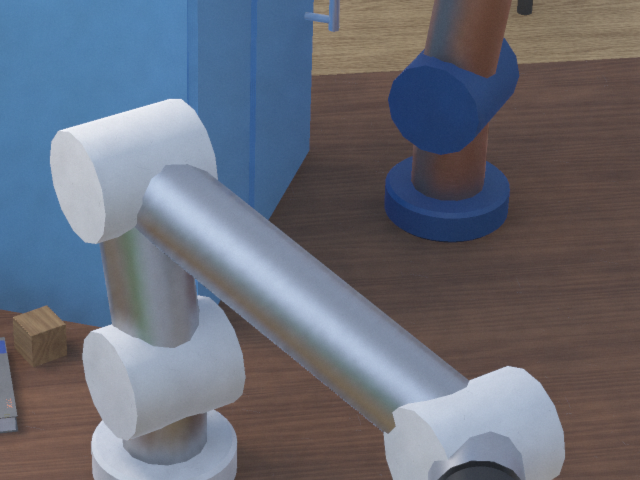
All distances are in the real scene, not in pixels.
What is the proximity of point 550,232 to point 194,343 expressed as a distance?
550 millimetres

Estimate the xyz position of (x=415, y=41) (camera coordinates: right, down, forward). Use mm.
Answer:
(170, -353, 4080)

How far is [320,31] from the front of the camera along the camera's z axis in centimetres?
410.2

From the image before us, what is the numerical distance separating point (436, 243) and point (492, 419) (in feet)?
1.922

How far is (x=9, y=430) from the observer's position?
6.611ft

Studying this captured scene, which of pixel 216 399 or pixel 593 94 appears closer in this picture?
pixel 216 399

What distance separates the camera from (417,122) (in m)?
2.233

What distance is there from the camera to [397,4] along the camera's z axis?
419.7 centimetres

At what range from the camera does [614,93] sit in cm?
254.8

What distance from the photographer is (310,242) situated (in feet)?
7.482

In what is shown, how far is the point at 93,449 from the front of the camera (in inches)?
76.63

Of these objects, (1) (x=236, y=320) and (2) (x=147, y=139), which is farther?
(1) (x=236, y=320)

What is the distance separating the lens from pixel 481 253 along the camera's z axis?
2.272m

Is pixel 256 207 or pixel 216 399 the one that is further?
pixel 256 207

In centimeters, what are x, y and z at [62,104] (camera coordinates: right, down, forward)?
(-22.8, -12.0, 202.6)

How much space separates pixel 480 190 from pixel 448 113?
0.400 ft

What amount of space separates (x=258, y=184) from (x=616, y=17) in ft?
6.744
